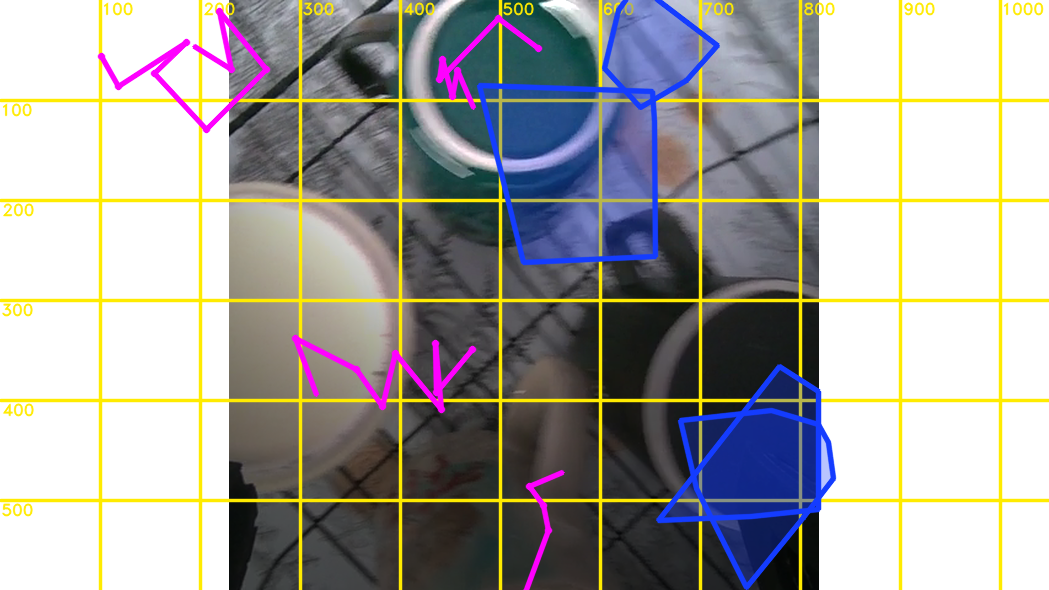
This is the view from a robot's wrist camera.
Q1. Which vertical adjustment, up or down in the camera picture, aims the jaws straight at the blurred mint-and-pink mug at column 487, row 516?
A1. down

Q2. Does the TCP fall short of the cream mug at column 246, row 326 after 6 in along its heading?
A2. no

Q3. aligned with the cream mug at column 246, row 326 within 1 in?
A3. no

